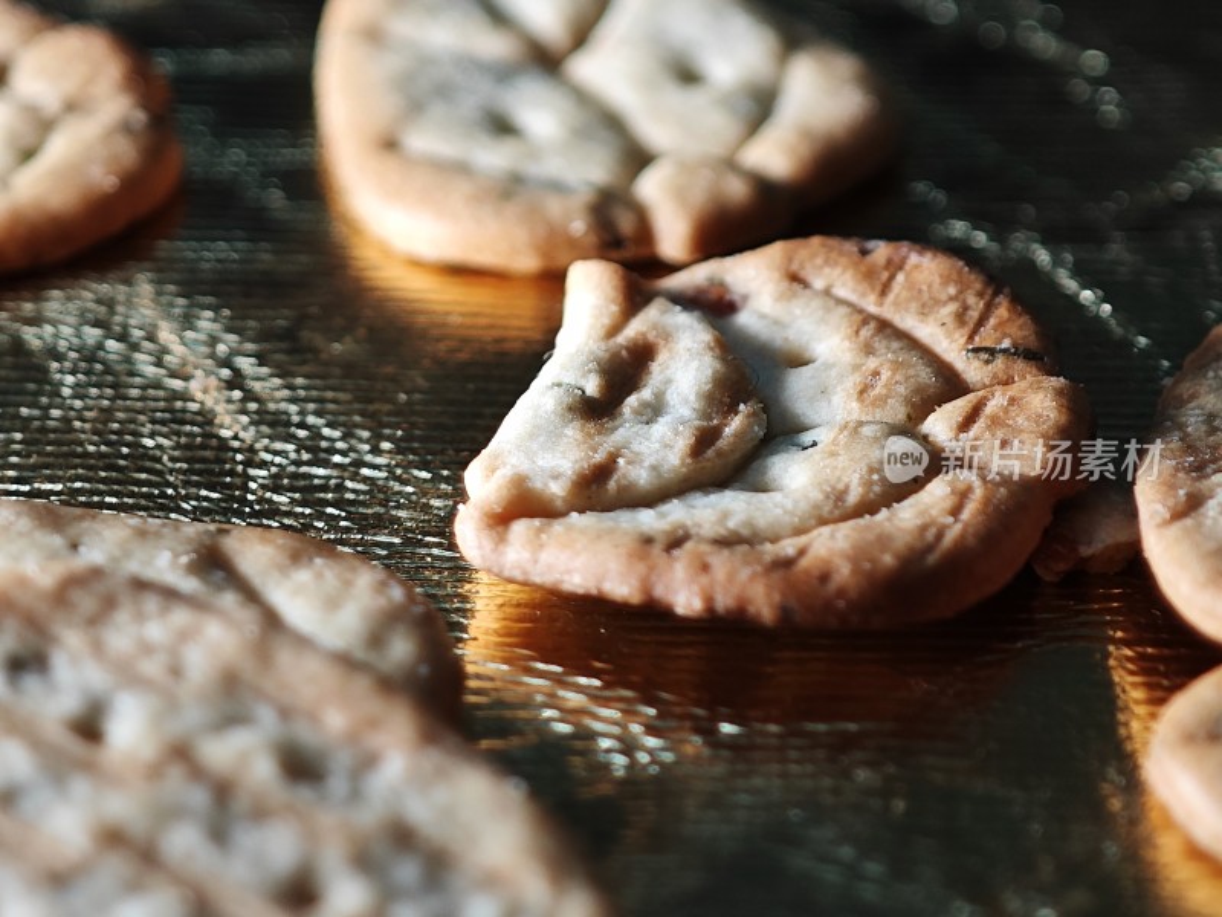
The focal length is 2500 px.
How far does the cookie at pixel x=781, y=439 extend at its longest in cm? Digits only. 4.3
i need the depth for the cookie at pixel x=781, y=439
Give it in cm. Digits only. 17.8
